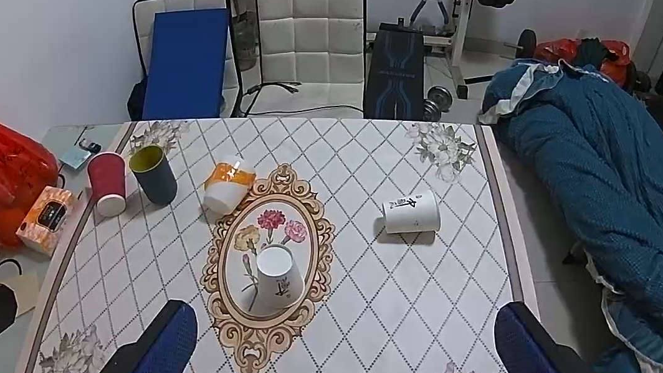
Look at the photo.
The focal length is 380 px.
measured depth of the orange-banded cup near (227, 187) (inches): 28.5
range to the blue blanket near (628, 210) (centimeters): 111.7
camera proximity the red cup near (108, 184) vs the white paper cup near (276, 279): white paper cup
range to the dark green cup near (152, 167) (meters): 0.666
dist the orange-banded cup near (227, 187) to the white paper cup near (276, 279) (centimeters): 25.0
